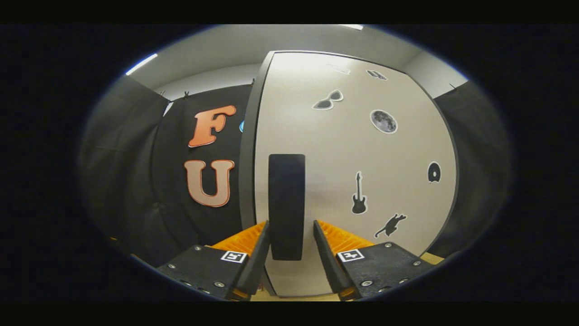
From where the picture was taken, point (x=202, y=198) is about 70.2 cm away.
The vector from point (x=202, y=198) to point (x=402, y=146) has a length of 89.1 cm.
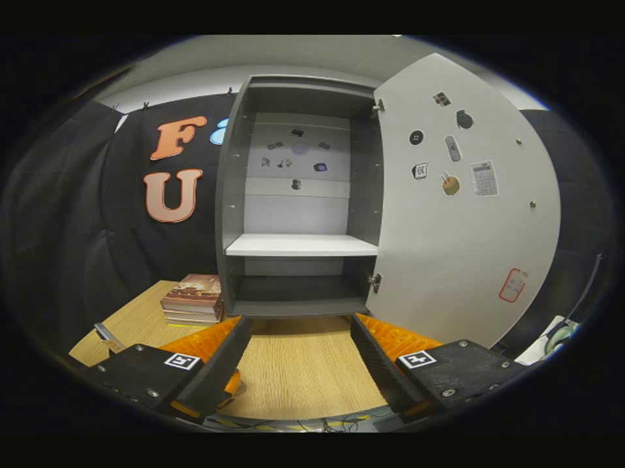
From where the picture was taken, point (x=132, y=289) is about 80.0 cm away.
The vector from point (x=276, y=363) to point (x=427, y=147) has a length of 64.6 cm.
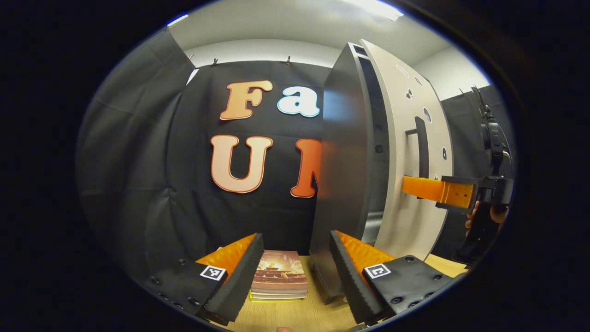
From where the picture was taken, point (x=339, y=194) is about 39.9 cm away.
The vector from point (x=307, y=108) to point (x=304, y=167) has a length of 39.2 cm.
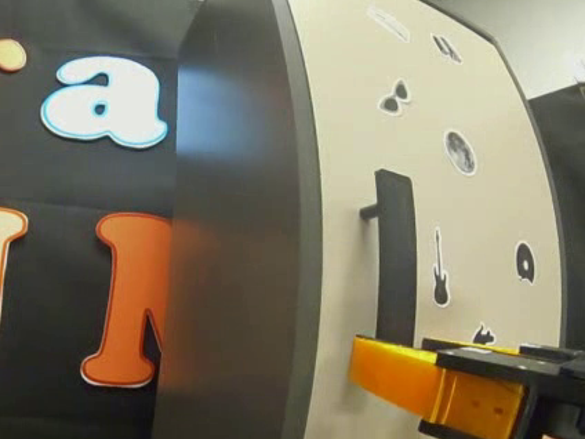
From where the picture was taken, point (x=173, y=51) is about 93.1 cm away.
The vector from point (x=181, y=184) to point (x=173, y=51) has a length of 48.9 cm.
